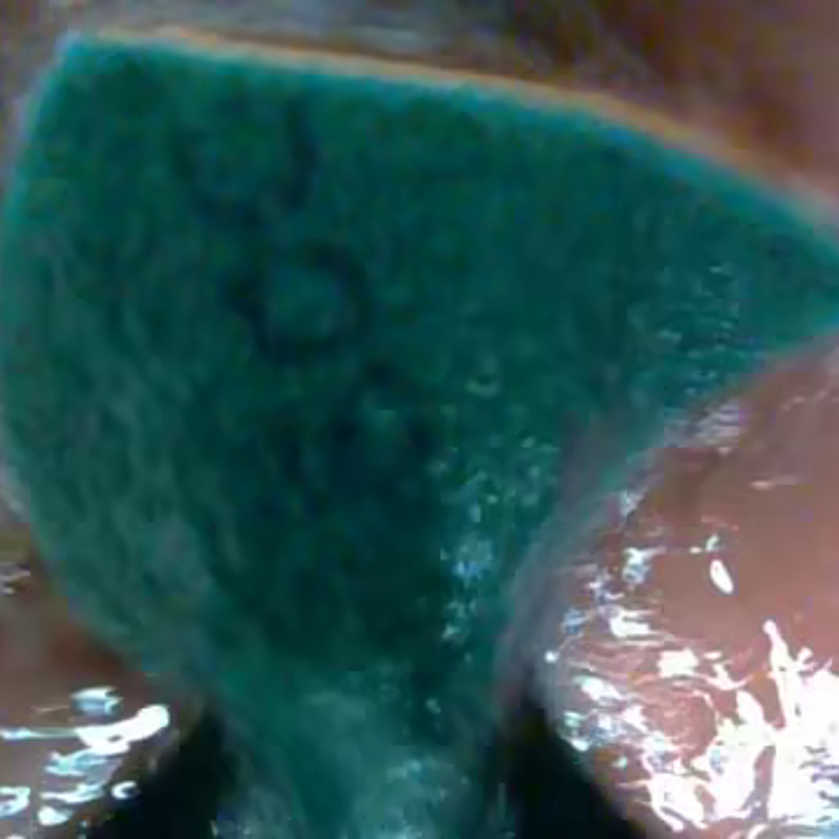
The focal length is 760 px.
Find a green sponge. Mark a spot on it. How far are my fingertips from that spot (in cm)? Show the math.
Where the fingertips would meet: at (364, 688), depth ~ 9.5 cm
Green sponge: at (357, 271), depth ~ 7.2 cm
Ahead = object depth - fingertip depth = 7.2 - 9.5 = -2.3 cm
Right of the fingertips ~ 0.0 cm
Down from the fingertips ~ -4.8 cm
Distance = sqrt(ahead**2 + right**2 + down**2) = sqrt((-2.3)**2 + 0.0**2 + (-4.8)**2) = 5.3 cm
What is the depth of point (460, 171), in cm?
7.1
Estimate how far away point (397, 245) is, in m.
0.07
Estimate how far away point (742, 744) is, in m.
0.10
